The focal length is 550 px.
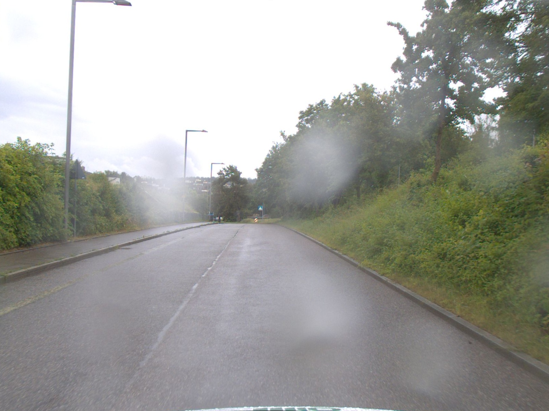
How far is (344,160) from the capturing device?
35.5 m

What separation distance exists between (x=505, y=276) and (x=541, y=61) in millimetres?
3013

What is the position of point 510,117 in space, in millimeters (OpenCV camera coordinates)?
(3348, -1188, 7883)

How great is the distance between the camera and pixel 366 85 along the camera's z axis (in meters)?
36.5

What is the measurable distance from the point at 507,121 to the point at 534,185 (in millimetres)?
2026

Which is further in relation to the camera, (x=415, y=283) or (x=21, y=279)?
(x=21, y=279)

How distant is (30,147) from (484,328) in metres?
15.3

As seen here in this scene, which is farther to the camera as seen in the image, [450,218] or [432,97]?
[432,97]

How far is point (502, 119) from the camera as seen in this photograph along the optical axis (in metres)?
7.82

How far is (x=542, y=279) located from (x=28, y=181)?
1421 cm

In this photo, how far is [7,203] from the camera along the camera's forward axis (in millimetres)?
15106

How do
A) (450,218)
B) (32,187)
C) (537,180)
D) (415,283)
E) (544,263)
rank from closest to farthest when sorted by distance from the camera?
(544,263)
(415,283)
(537,180)
(450,218)
(32,187)

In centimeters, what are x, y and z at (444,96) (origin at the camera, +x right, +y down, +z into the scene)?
(638, -390, 2078)

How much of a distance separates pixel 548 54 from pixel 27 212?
13616 millimetres

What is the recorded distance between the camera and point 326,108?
63.4 m

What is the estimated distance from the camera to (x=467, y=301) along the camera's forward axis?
8.10 m

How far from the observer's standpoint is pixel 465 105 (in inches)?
820

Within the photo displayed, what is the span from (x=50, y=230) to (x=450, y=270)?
12.9m

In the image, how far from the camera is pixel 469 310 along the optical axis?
7.61 meters

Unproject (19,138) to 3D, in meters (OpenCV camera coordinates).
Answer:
(-7.99, -2.00, 17.26)

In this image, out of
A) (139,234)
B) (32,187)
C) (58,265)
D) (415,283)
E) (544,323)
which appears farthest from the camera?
(139,234)

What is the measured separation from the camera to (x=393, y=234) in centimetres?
1364

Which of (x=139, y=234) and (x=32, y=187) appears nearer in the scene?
(x=32, y=187)
